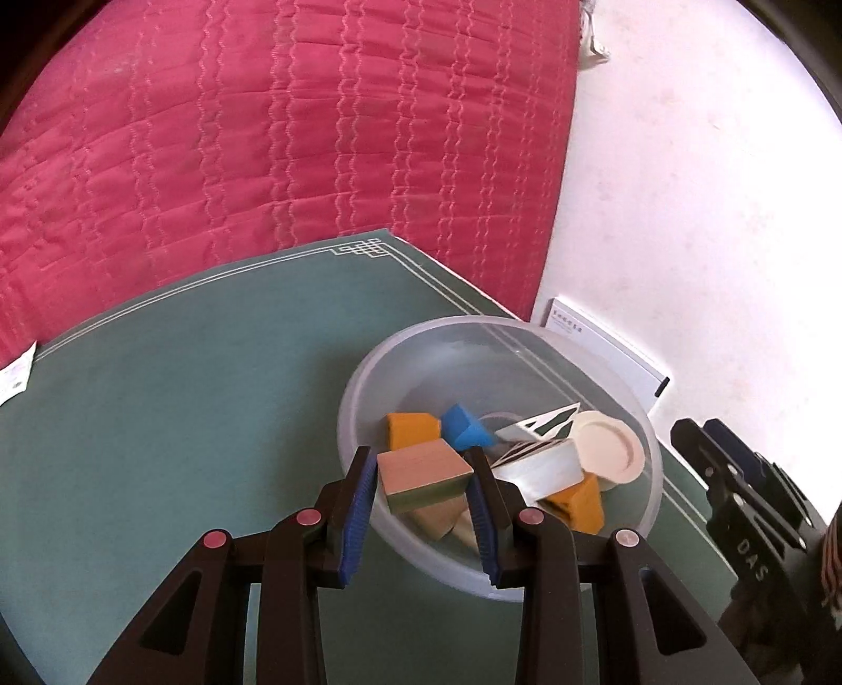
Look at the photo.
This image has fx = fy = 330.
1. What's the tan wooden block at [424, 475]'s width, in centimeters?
Around 3.3 cm, I'd say.
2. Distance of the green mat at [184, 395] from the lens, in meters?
0.218 m, roughly.
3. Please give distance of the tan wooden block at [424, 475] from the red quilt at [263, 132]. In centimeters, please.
Straight line: 46.1 cm.
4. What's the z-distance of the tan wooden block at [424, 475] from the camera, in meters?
About 0.112 m from the camera.
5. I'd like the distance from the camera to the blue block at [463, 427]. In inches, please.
Maybe 8.0 in.
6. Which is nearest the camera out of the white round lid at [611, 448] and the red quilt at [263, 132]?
That would be the white round lid.
